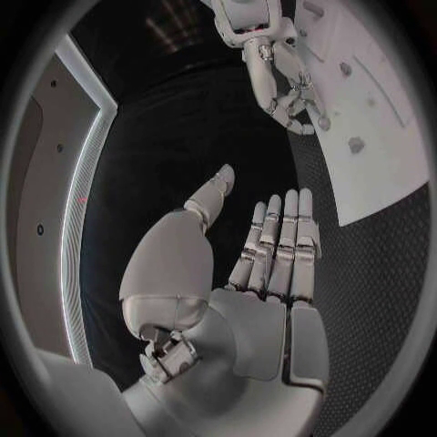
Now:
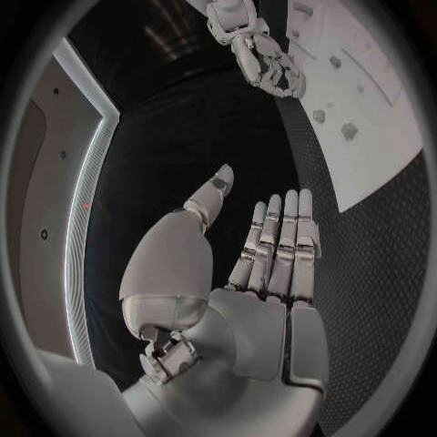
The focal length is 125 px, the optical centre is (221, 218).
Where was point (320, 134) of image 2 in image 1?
[323, 142]
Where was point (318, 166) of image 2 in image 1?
[320, 174]
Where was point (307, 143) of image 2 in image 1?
[309, 149]
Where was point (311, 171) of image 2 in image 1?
[313, 178]
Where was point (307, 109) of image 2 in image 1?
[311, 115]
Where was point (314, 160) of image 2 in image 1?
[316, 168]
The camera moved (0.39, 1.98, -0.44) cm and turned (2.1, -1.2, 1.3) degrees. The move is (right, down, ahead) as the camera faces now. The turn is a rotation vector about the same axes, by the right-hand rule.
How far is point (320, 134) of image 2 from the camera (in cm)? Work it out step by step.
Match in image 1: (323, 142)
Lens distortion: too large to triangulate
Depth by eye: about 19.1 cm
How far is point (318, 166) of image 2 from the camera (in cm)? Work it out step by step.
Match in image 1: (320, 174)
Lens distortion: too large to triangulate
Depth by eye: about 23.0 cm
